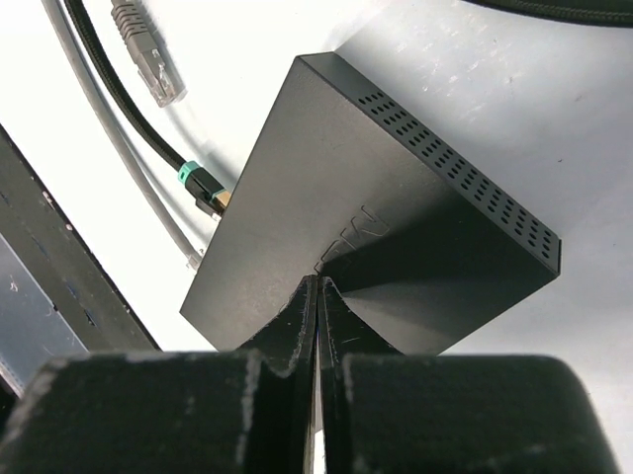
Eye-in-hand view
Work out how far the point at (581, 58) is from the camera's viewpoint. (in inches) About 4.1 inches from the camera.
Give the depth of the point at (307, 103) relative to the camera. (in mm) 121 millimetres or so.
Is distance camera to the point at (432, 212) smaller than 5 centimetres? No.
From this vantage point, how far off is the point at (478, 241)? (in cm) Looks like 11.3 centimetres.
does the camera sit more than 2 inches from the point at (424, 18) Yes.
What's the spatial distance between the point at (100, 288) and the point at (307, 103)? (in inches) About 10.7 inches, straight-line.
